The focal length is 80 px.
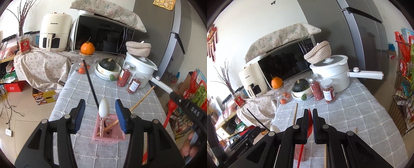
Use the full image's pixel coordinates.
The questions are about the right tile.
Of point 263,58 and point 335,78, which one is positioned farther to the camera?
point 263,58

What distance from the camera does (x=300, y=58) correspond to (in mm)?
582

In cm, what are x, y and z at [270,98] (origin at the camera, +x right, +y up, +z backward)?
(-32.8, -5.9, -59.3)

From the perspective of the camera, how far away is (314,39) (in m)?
0.792

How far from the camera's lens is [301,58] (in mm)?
582

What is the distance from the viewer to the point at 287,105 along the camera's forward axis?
1.705 feet

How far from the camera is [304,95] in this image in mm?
436

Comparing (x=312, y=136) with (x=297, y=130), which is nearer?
(x=297, y=130)

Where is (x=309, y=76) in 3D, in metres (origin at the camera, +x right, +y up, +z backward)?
(-0.006, 0.077, -0.420)

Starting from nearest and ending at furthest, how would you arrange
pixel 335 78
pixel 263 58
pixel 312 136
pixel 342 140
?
pixel 342 140, pixel 312 136, pixel 335 78, pixel 263 58

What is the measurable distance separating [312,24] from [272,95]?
32.68 inches

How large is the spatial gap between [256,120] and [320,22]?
1111 millimetres

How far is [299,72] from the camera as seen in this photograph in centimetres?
62.6

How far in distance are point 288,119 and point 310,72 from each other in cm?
43.7

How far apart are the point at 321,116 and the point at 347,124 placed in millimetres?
133

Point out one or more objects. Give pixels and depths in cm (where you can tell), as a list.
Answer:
- red spoon [310,124]
- white pot [331,76]: 38.7 cm

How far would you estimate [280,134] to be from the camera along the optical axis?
0.237 feet

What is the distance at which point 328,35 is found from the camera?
0.574m
